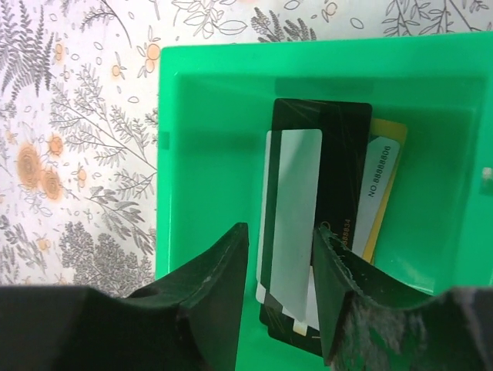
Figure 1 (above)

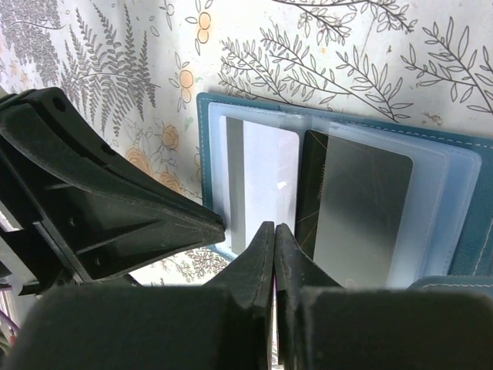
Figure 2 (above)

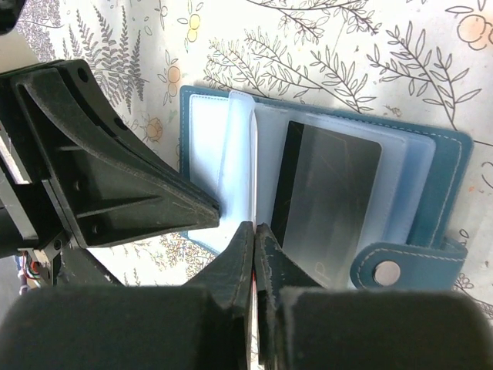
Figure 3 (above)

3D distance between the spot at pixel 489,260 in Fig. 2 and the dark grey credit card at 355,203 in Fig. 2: 53 mm
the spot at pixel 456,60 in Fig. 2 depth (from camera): 112 mm
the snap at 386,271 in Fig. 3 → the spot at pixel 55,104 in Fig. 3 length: 166 mm
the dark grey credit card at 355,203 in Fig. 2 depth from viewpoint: 135 mm
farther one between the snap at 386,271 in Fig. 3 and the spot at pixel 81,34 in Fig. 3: The spot at pixel 81,34 in Fig. 3
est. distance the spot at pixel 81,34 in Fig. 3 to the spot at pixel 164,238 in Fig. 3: 194 mm
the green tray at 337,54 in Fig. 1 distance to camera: 95 mm
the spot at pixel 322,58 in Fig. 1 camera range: 98 mm
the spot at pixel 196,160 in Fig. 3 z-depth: 212 mm
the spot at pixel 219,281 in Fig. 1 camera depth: 86 mm
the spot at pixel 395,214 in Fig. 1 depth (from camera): 155 mm
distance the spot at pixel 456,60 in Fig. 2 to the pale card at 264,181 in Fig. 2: 98 mm
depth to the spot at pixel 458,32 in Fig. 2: 109 mm
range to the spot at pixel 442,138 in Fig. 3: 124 mm
